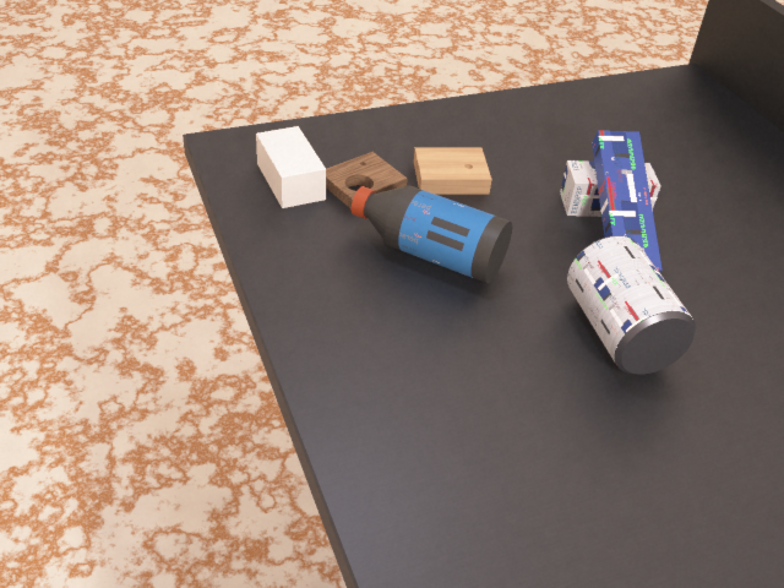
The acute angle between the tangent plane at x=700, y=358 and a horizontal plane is 0°.
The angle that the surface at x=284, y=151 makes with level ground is 0°.
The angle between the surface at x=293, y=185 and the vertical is 0°.
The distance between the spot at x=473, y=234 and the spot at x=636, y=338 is 17.7 centimeters.
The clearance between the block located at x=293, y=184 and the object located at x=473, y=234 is 5.0 centimeters.
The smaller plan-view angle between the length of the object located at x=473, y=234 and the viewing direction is 66°.
